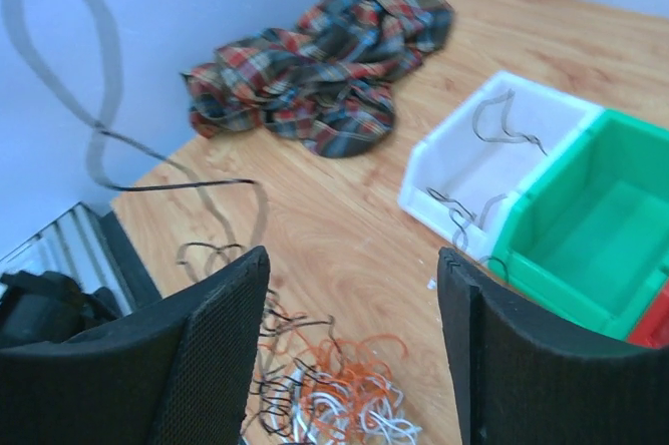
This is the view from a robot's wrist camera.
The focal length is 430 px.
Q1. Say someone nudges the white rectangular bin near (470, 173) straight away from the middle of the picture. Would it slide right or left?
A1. right

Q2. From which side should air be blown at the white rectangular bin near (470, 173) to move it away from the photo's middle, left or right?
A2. left

